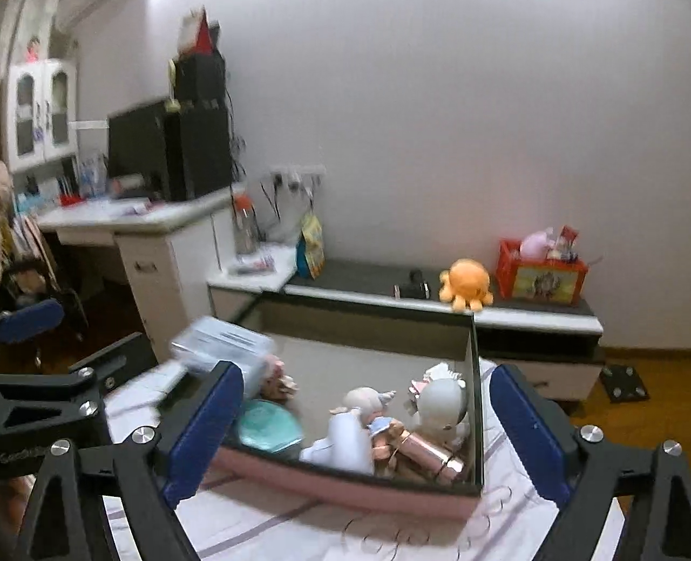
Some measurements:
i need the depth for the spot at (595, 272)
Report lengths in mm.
1164 mm
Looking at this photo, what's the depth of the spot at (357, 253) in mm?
1419 mm
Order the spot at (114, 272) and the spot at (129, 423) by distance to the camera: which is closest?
the spot at (129, 423)
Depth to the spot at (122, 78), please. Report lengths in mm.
1318 mm
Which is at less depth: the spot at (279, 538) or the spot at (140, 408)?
the spot at (279, 538)
